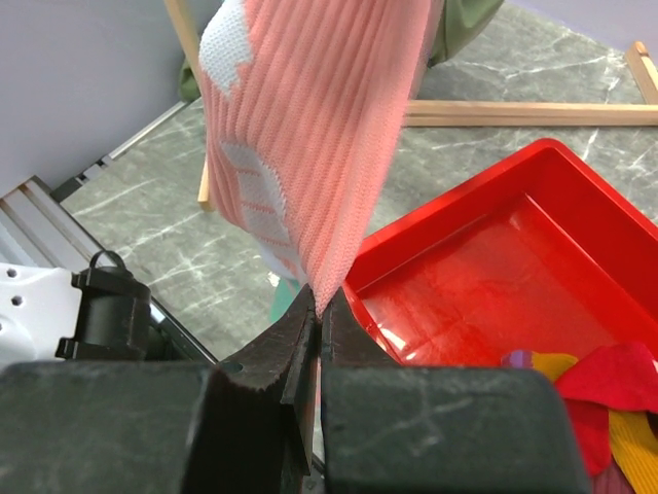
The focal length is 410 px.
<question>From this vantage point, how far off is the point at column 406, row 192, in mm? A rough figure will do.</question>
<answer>approximately 497 millimeters</answer>
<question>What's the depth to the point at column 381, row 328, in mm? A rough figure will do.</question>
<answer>approximately 420 millimeters</answer>
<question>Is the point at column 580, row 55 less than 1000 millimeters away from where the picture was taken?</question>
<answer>yes</answer>
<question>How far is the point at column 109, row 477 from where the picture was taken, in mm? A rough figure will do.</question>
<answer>approximately 29 millimeters</answer>
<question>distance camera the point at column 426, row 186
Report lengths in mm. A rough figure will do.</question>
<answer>approximately 501 millimeters</answer>
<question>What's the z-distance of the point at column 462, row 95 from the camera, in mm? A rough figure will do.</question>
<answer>approximately 570 millimeters</answer>
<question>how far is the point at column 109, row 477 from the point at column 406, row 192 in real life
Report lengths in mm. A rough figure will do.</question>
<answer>approximately 486 millimeters</answer>
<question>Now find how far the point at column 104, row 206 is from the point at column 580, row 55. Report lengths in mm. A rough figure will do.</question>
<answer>approximately 706 millimeters</answer>
